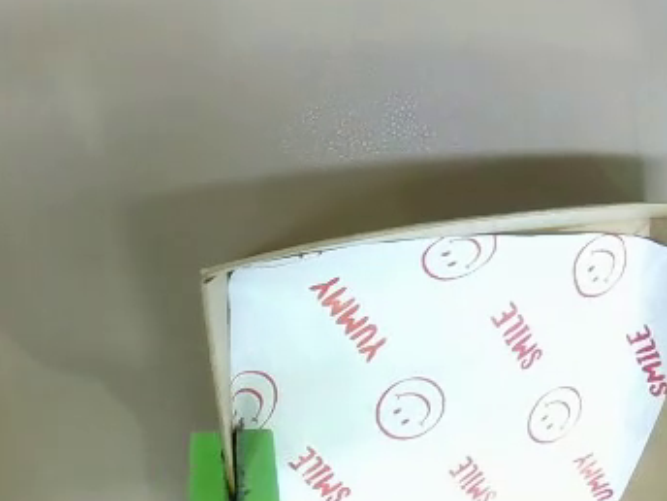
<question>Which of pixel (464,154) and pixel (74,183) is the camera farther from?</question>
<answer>pixel (464,154)</answer>
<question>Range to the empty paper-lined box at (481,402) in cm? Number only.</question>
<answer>17.5</answer>
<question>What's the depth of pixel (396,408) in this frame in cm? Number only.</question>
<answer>16.8</answer>
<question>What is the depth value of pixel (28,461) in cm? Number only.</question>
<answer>15.0</answer>
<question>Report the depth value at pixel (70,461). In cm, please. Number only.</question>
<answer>15.3</answer>
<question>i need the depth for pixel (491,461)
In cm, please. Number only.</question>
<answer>18.3</answer>
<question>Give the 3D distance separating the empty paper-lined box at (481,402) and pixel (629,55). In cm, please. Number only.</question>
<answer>9.5</answer>
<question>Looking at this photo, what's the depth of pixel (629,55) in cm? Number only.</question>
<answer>16.1</answer>
